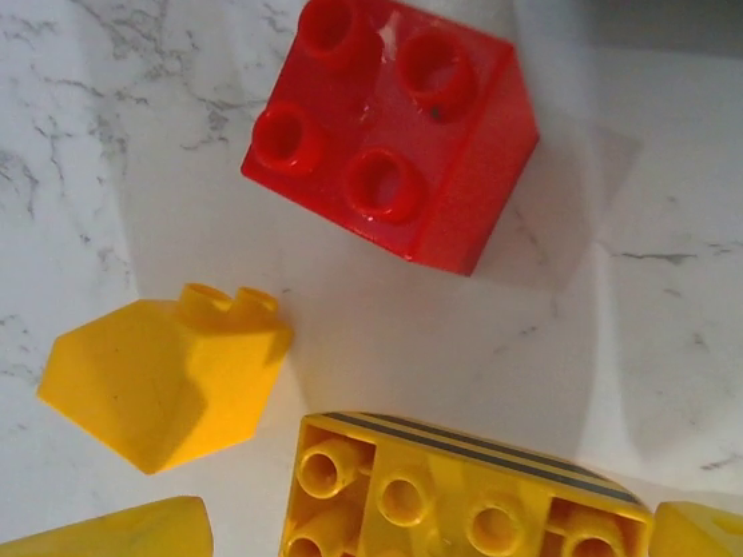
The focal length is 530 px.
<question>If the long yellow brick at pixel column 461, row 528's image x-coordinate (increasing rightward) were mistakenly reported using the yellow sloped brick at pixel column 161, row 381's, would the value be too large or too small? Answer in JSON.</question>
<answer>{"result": "too small"}</answer>
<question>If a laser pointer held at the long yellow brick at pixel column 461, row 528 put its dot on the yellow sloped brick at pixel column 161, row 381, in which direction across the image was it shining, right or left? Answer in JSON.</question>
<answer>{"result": "left"}</answer>
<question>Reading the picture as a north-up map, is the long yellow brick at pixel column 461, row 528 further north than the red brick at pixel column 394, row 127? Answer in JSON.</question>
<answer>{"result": "no"}</answer>
